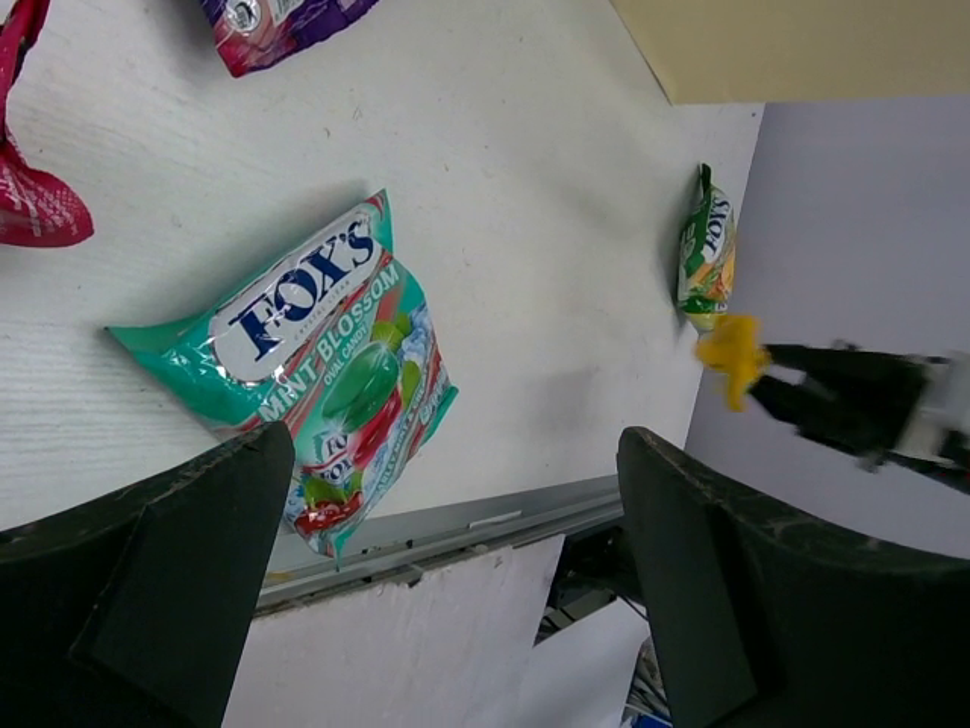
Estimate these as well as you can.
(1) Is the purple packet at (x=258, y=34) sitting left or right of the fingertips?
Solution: Left
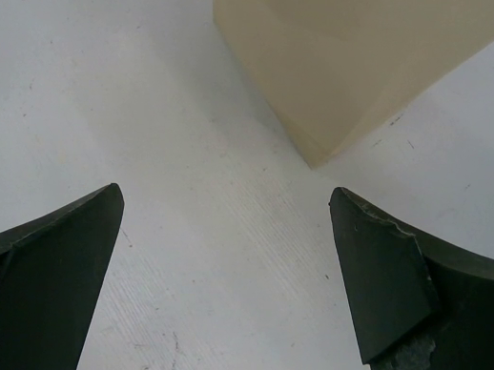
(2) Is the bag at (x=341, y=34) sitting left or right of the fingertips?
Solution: Right
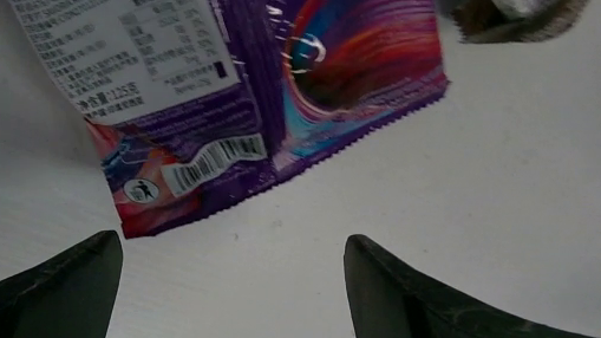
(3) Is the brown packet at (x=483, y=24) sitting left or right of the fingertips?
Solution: Right
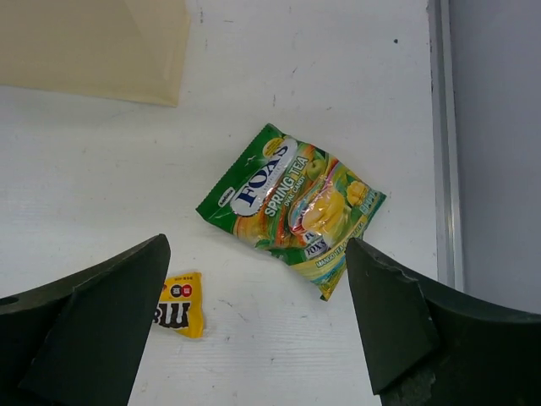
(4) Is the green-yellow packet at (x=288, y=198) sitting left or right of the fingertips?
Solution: Right
